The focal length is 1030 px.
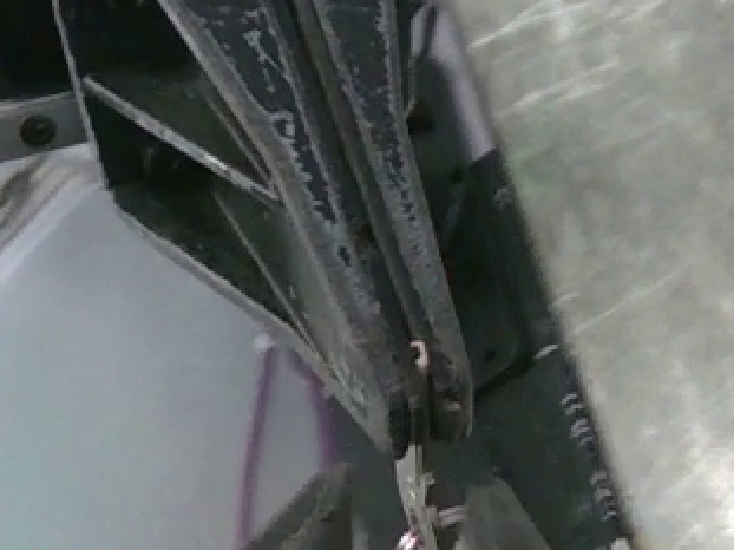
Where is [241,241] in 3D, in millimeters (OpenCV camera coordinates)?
(-20, -5, 166)

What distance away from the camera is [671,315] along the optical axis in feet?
1.244

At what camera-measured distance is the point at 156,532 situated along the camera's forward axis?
1.845 feet

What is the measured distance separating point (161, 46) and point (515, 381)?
0.284 m

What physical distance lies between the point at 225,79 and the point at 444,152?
0.379 m

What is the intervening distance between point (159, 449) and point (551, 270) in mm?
273

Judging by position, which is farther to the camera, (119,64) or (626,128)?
(626,128)

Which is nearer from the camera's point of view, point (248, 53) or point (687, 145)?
point (248, 53)

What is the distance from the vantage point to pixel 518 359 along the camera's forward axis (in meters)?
0.422

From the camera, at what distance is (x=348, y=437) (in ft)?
1.568

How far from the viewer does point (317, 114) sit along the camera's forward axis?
133mm

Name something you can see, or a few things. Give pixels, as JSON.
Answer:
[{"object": "key", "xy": [418, 489]}]

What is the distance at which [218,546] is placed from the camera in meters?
0.518

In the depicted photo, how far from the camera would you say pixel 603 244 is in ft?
1.370

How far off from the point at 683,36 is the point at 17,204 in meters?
0.624

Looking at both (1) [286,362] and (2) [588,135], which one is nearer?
(2) [588,135]

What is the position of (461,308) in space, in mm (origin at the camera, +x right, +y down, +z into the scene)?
(43, 15, 455)

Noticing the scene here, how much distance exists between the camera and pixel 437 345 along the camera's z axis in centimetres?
13.1
